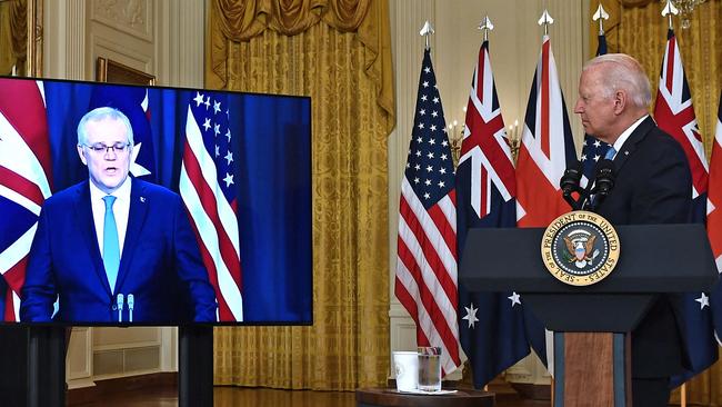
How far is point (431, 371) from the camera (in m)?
3.506
